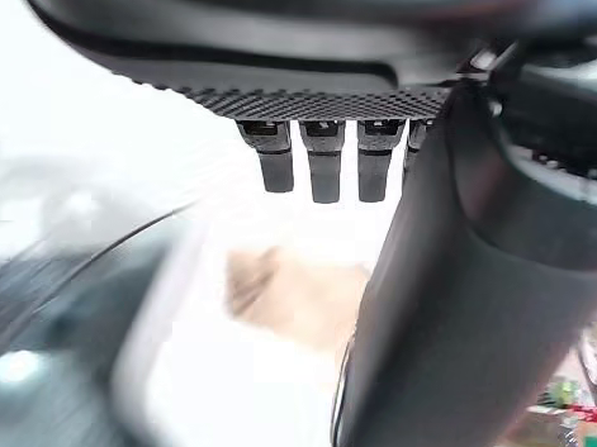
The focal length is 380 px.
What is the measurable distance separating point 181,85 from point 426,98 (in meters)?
0.045

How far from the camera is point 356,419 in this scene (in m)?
0.108

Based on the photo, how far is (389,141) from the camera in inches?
4.75

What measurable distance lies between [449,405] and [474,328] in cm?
2.8

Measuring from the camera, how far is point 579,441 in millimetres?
442

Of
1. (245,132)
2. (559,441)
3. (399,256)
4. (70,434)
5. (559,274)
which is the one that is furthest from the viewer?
(559,441)

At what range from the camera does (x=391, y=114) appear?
0.277 ft

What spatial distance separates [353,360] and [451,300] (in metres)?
0.050

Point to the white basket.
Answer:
(222,403)

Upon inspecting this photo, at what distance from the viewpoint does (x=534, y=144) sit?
56 mm

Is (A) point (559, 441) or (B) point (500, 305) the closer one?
(B) point (500, 305)

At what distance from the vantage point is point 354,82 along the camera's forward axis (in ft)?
0.215

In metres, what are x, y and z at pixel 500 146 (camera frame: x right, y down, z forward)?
(0.029, -0.011, 0.052)

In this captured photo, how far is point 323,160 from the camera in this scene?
164 mm

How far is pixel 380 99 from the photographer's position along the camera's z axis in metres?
0.075

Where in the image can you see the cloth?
(289, 289)

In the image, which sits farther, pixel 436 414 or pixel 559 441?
pixel 559 441

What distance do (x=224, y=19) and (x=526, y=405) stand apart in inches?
3.77

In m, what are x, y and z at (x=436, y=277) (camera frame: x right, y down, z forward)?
(0.025, 0.010, 0.068)
